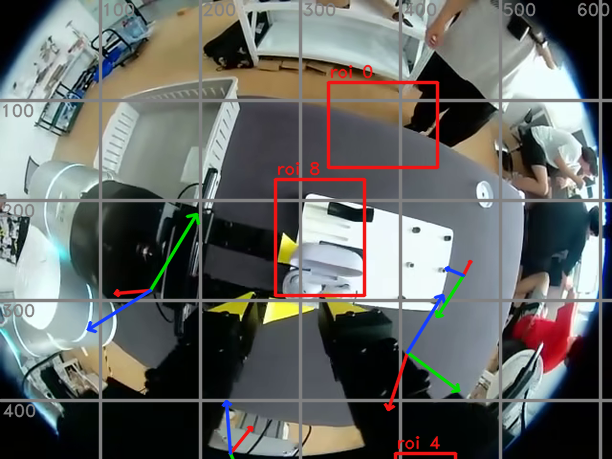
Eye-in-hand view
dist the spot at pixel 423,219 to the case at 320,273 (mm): 292
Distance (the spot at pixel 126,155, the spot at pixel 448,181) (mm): 738
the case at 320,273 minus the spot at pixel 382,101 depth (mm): -981
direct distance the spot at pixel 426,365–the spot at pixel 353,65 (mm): 1568
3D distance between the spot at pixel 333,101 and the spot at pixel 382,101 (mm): 353
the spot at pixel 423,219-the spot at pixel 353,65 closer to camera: spot at pixel 423,219
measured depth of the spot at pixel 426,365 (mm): 286
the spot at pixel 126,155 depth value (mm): 354
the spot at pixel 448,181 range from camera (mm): 320
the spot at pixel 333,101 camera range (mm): 1115
